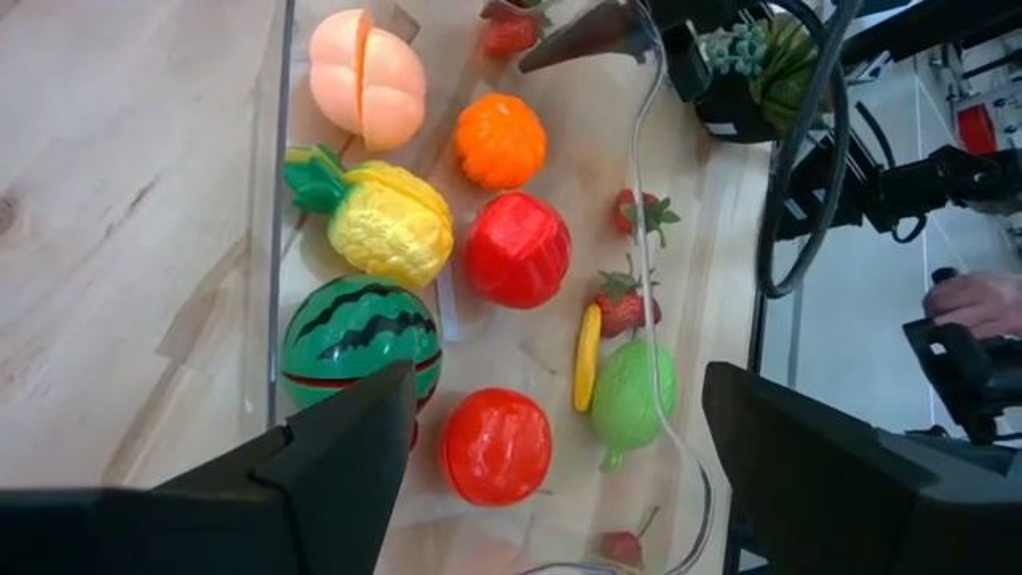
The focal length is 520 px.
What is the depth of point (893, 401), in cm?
301.5
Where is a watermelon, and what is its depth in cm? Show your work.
Position in the image: (363, 339)
Edge pixels: (283, 343), (439, 343)
Size in the image = 439 − 283 = 156 px
Real size ≈ 5.7 cm
Depth = focal length × real size / size in the image = 520 × 5.7 / 156 = 19.0 cm
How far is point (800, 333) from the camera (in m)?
2.49
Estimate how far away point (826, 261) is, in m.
2.79
